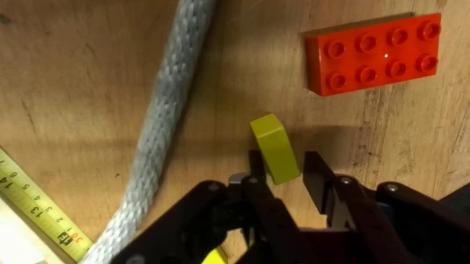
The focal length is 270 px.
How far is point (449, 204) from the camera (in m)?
0.20
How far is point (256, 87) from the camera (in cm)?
16.0
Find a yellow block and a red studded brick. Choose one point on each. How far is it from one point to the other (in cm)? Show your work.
Yellow block: at (279, 153), depth ≈ 15.0 cm
Red studded brick: at (374, 54), depth ≈ 13.9 cm
Difference across the image ≈ 7.0 cm
Depth difference = 15.0 - 13.9 = 1.1 cm
Total distance = sqrt(difference across the image^2 + depth difference^2) = sqrt(7.0^2 + 1.1^2) = 7.1 cm
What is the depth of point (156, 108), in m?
0.14
